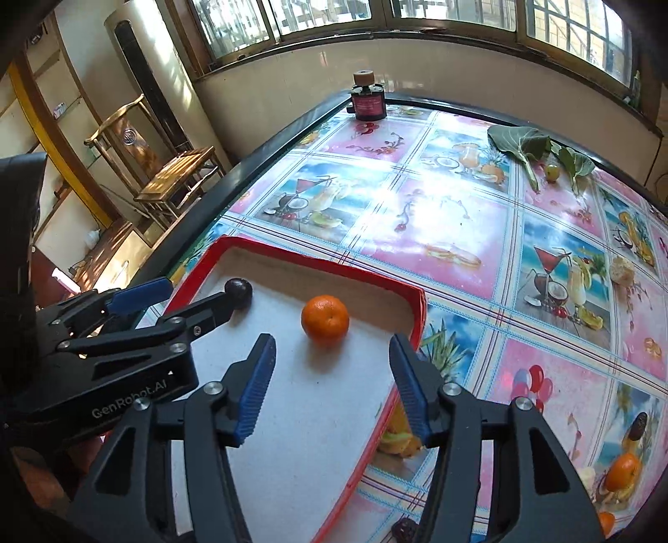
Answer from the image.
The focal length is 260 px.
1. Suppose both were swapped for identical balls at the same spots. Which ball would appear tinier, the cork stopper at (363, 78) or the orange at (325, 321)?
the cork stopper
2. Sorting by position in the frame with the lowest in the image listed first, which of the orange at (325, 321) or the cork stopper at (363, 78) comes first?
the orange
